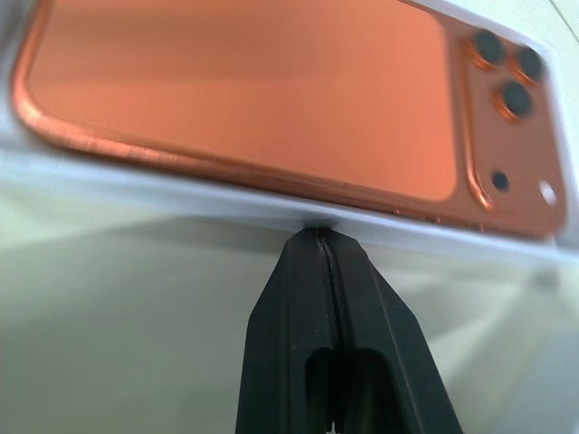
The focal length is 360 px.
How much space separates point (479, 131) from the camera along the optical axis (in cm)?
10.7

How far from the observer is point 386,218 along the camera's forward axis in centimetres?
9.2

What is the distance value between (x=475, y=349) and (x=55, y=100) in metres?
0.133

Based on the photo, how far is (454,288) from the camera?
116 millimetres

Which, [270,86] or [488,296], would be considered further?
[488,296]

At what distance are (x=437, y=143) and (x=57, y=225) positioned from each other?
101mm

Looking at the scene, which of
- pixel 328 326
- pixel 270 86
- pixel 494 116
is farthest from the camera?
pixel 494 116

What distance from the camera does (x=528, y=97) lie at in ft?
0.386

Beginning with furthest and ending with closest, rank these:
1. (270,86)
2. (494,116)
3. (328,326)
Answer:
(494,116) → (270,86) → (328,326)

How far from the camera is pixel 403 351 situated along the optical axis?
0.057m

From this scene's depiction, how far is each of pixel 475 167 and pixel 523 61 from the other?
52mm

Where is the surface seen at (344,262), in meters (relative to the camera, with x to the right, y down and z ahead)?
(0.012, 0.009, 0.072)

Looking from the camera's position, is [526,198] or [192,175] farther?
[526,198]

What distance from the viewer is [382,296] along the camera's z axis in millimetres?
67

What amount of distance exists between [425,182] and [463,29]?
6.2 centimetres

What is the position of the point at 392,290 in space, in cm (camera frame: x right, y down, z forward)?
(2.1, 1.4, 6.9)

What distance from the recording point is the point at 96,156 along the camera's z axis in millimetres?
71

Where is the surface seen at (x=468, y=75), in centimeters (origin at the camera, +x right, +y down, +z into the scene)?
(5.8, -4.5, 11.2)

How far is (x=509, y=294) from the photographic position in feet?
0.410

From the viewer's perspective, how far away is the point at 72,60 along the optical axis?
0.073 meters

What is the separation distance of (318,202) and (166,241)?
0.039 meters

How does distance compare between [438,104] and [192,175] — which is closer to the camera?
[192,175]

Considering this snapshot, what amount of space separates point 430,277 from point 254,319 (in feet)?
0.226
